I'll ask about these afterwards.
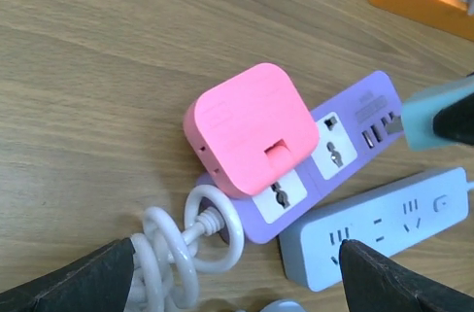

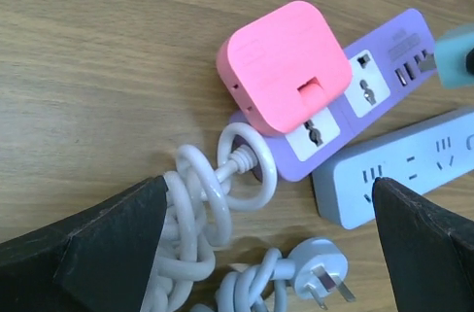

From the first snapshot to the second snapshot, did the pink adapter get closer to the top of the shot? yes
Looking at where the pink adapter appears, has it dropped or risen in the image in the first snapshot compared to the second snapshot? dropped
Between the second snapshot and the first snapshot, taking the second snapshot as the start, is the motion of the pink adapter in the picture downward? yes
